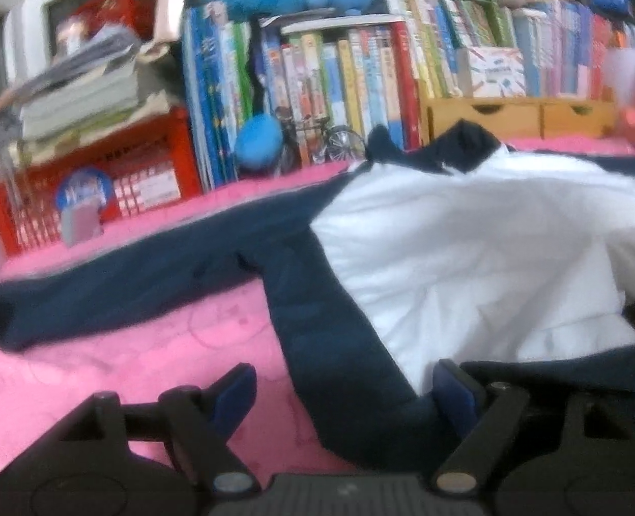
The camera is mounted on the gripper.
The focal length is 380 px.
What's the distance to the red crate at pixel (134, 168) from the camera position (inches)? I'd estimate 19.4in.
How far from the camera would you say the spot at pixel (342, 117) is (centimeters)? Its depth is about 59.1cm.
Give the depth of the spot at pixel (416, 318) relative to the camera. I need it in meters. The camera is 0.181m from the spot at pixel (416, 318).
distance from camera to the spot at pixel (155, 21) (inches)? Looks like 16.6in.
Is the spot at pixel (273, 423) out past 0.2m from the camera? no
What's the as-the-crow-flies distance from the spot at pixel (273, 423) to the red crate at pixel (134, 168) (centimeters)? About 47.0cm, straight-line.
